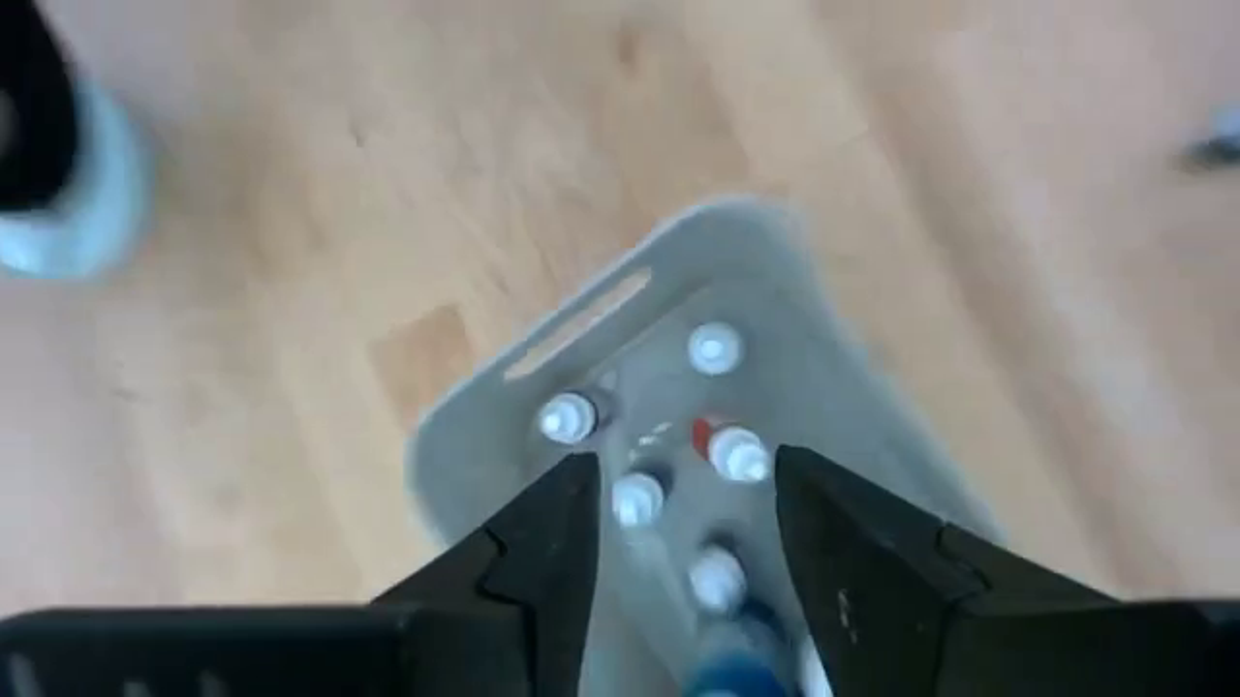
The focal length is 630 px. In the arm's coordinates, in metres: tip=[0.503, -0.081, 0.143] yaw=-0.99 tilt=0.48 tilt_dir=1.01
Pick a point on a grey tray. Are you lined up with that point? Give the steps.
Grey tray: pixel (810, 413)
Spot straight below the gripper: (728, 434)
Error right in the image ≈ 0.031 m
Error up in the image ≈ 0.009 m
Image right, in the arm's axes = (cos(yaw), sin(yaw)) = (cos(-0.99), sin(-0.99)) = (0.549, -0.836)
Image up, in the arm's axes = (-sin(yaw), cos(yaw)) = (0.836, 0.549)
Move = error right · image right + error up · image up = 0.031 · (0.549, -0.836) + 0.009 · (0.836, 0.549) = (0.025, -0.021) m
Target = tip + move = (0.503, -0.081) + (0.025, -0.021) = (0.528, -0.102) m
Distance to move = √(0.025² + (-0.021)²) = 0.033 m
Lined up (within 0.02 m)? 0.033 ≥ 0.02, so no
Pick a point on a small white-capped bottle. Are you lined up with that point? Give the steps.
Small white-capped bottle: pixel (566, 415)
Spot straight below the gripper: (728, 434)
Error right in the image ≈ -0.057 m
Error up in the image ≈ 0.008 m
Image right, in the arm's axes = (cos(yaw), sin(yaw)) = (cos(-0.99), sin(-0.99)) = (0.549, -0.836)
Image up, in the arm's axes = (-sin(yaw), cos(yaw)) = (0.836, 0.549)
Move = error right · image right + error up · image up = -0.057 · (0.549, -0.836) + 0.008 · (0.836, 0.549) = (-0.025, 0.052) m
Target = tip + move = (0.503, -0.081) + (-0.025, 0.052) = (0.478, -0.029) m
Distance to move = √((-0.025)² + 0.052²) = 0.058 m
Lined up (within 0.02 m)? 0.058 ≥ 0.02, so no
